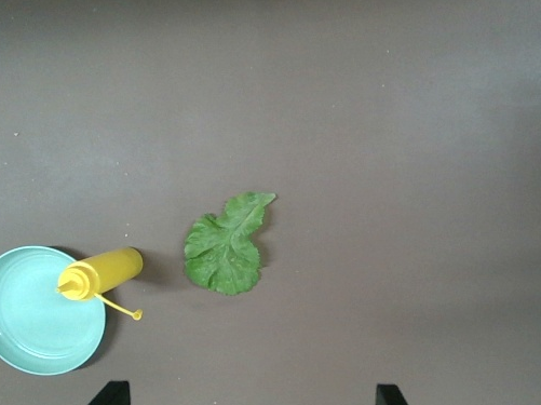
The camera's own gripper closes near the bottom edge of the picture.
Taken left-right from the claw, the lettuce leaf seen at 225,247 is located 70 mm left.
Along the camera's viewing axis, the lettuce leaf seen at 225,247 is 599 mm out.
